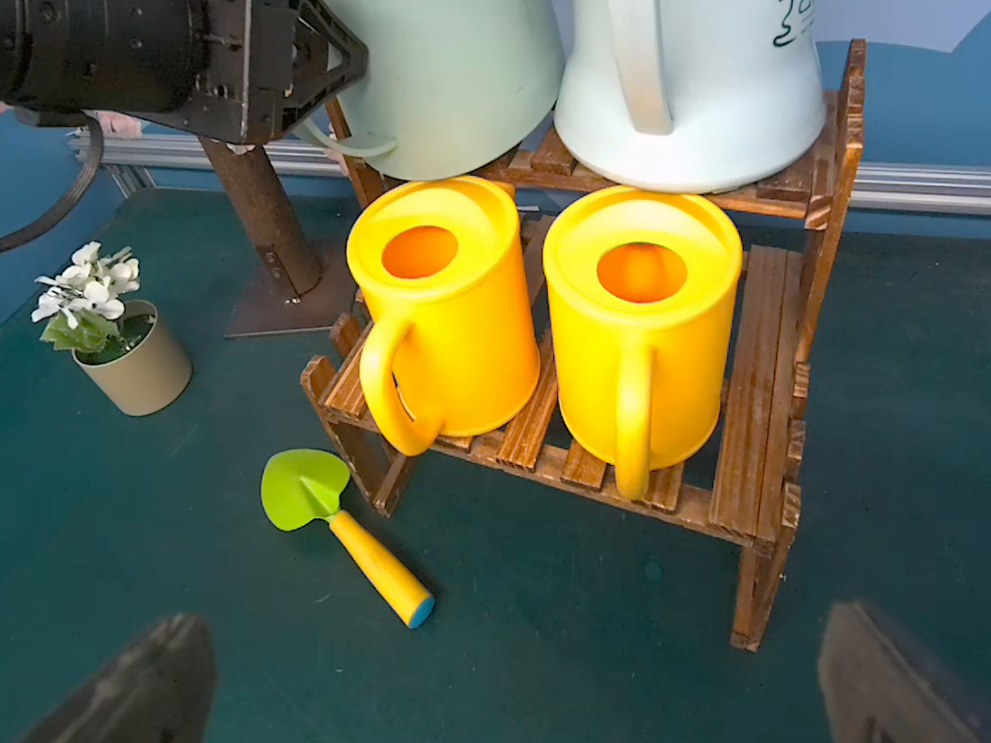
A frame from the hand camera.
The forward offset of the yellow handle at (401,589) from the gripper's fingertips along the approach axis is 0.27 m.
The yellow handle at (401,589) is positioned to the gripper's left.
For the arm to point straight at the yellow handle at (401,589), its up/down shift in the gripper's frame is 0.29 m down.
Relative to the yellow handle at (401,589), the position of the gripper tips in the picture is lower.
